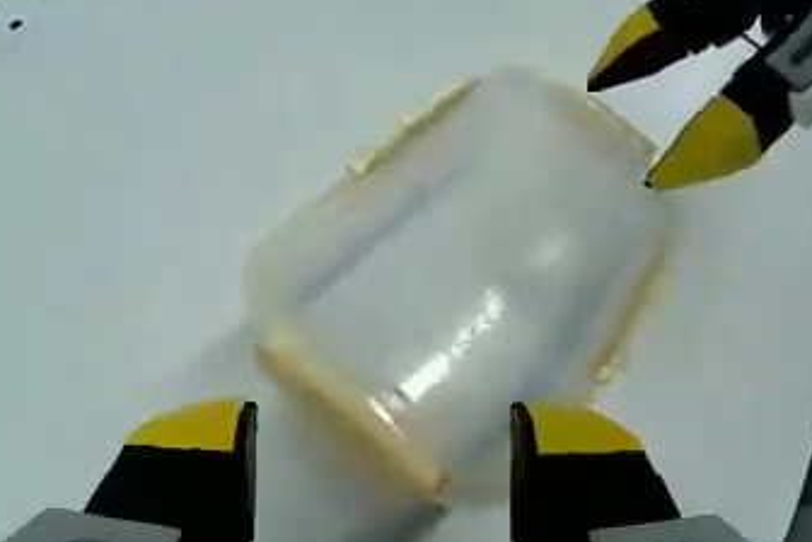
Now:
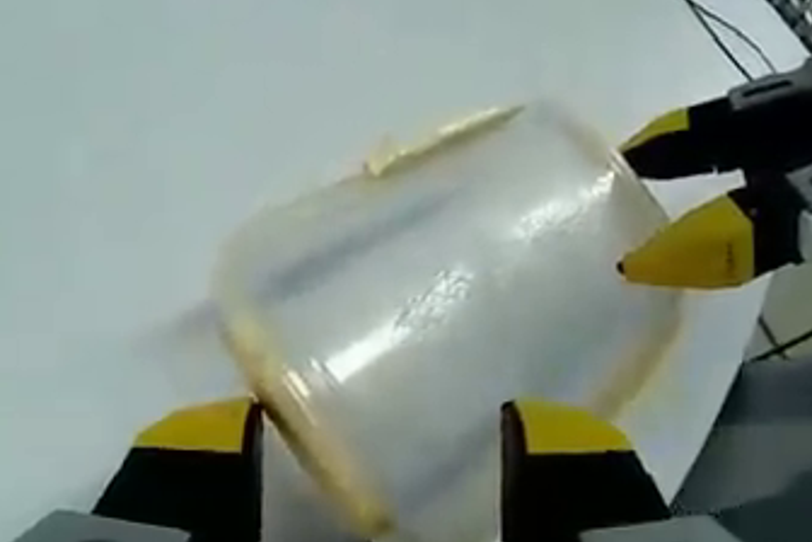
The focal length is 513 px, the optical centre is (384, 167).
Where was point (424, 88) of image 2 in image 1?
[410, 259]
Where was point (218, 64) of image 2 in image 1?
[152, 311]
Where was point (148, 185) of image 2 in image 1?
hidden
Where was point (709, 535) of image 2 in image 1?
on the gripper
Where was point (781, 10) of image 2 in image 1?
out of view
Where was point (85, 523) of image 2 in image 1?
on the gripper
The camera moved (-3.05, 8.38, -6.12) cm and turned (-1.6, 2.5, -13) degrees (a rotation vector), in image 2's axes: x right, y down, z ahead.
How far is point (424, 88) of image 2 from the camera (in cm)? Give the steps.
In image 1: (410, 259)
Lens distortion: small
Without the rotation = (410, 259) rotated by (1.6, -2.5, 13) degrees = (368, 245)
Disparity in y = 245 − 88 = 157 px
Pixels from centre = 245 − 167 = 78 px
Depth = (focal length × move down − pixels from centre × move ahead) ÷ disparity = (513 × 8.38 − 78 × (-6.12)) ÷ 157 = (4298.94 − (-477.36)) ÷ 157 = 4776.3 ÷ 157 = 30.4 cm
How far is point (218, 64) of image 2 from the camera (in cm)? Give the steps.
In image 1: (152, 311)
Lens distortion: too large to triangulate
Estimated depth ≈ 25.1 cm
